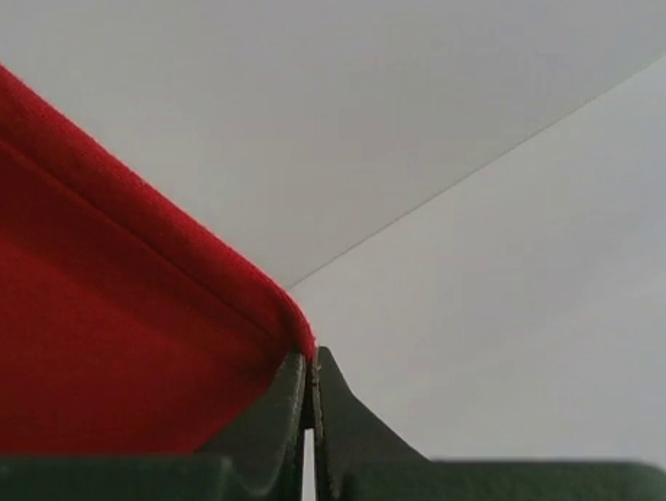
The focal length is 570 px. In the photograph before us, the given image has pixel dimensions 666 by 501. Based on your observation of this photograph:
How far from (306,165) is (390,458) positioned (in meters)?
0.551

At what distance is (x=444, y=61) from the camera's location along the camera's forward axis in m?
0.531

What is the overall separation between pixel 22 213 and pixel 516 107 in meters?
0.489

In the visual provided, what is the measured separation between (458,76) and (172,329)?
445mm

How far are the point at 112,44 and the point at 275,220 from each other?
247mm

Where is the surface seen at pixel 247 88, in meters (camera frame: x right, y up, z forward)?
(-0.083, 0.157, 0.562)

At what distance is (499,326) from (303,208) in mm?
282

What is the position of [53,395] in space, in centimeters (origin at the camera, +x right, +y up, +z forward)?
(-8.5, -4.4, 16.7)

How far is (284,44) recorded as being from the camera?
531 millimetres

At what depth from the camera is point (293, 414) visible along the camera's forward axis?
0.317 ft

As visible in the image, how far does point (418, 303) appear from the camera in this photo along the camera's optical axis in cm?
53.7

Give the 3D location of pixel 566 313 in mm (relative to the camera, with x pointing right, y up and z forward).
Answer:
(168, -46, 414)

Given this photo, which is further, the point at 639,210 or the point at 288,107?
the point at 288,107

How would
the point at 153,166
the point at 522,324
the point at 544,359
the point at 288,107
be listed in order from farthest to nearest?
1. the point at 153,166
2. the point at 288,107
3. the point at 522,324
4. the point at 544,359

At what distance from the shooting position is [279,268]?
0.716m

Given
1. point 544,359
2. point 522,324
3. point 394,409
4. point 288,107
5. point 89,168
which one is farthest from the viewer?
point 288,107

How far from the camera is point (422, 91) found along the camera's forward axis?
550 mm

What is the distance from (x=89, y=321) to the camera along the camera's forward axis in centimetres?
16.5

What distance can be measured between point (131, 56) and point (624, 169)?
44.8 centimetres

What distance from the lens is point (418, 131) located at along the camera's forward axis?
578 mm

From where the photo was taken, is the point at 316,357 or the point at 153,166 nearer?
the point at 316,357

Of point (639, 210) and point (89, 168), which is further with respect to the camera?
point (639, 210)

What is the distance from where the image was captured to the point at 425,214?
0.620 metres
